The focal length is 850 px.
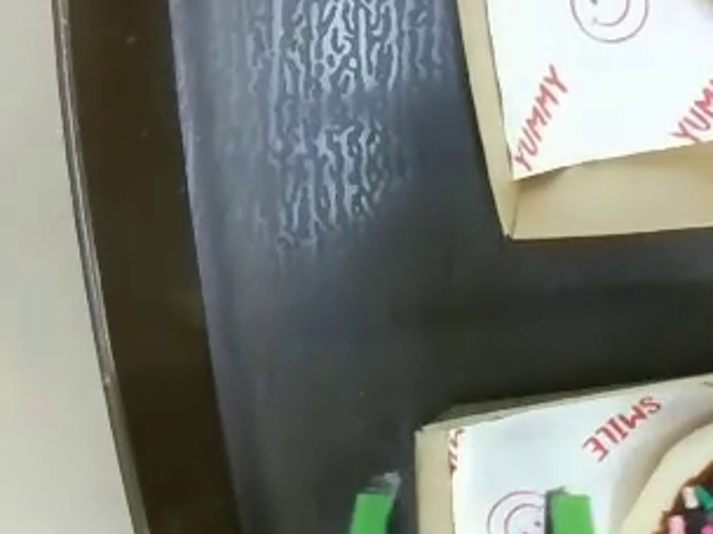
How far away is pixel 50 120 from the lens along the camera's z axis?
398 mm

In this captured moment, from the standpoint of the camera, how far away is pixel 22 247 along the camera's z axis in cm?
40.8

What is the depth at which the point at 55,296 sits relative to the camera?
0.413 m

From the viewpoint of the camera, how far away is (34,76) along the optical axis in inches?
15.51

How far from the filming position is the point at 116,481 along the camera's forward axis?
1.411 ft

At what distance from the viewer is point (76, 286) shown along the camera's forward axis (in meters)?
0.413

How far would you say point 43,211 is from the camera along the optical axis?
0.406 metres
